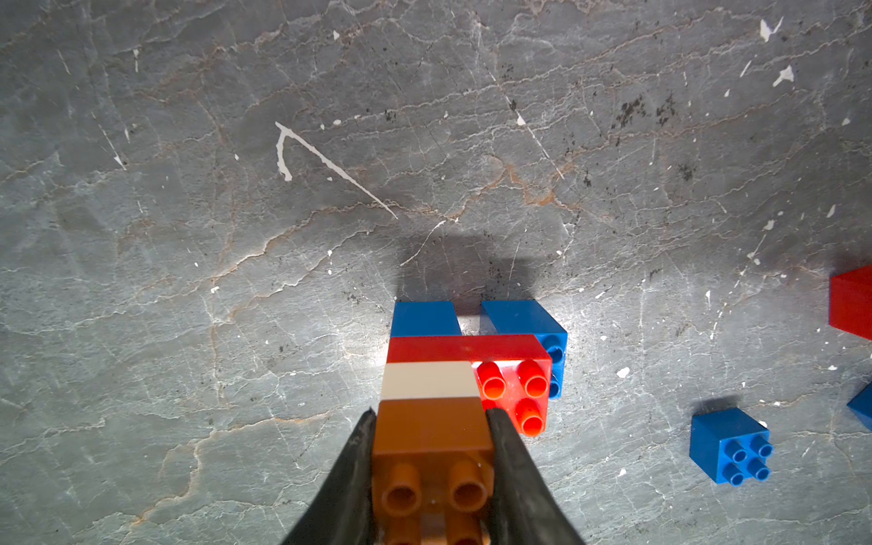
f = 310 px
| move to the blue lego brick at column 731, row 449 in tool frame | 17.2 centimetres to the right, 8.4 centimetres down, 5.1 centimetres forward |
